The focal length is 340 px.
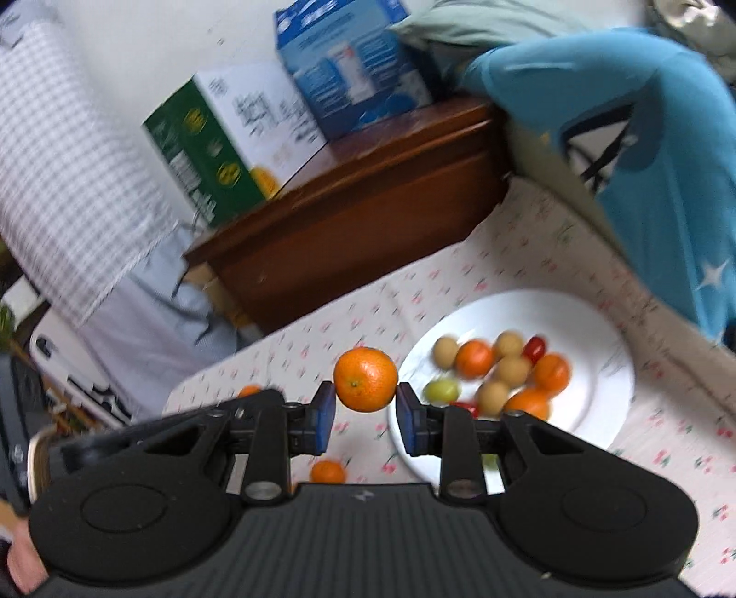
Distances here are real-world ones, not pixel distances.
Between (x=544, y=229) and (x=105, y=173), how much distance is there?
0.788 metres

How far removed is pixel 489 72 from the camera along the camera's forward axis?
30.4 centimetres

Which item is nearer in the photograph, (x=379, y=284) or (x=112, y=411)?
(x=379, y=284)

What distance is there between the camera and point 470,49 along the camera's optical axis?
354 millimetres

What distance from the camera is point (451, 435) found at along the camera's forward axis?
80 mm

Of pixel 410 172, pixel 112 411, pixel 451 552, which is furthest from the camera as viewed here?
pixel 112 411

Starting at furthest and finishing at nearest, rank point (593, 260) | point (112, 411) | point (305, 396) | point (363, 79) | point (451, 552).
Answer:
point (112, 411) → point (363, 79) → point (305, 396) → point (593, 260) → point (451, 552)

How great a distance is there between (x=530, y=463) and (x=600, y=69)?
0.701 feet

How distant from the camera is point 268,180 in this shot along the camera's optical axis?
0.416 meters

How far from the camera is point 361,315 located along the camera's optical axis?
0.423 m

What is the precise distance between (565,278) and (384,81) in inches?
17.27

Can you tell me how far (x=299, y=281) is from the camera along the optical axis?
0.501 m

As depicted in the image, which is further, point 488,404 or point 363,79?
point 363,79

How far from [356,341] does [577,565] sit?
14.31 inches

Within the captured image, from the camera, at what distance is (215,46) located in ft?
1.919

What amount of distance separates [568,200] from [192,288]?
69.0 centimetres

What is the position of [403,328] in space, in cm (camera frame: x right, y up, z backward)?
(4.4, -2.0, -37.5)

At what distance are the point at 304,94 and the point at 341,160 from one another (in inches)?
12.03

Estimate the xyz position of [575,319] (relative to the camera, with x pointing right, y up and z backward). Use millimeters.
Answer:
(185, -8, -259)

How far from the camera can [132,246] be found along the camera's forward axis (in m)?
0.585

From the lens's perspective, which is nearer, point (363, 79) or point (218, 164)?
point (218, 164)

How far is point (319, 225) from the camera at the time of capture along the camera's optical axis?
0.445 m

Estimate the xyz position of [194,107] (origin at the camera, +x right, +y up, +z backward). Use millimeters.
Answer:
(-206, 247, -331)
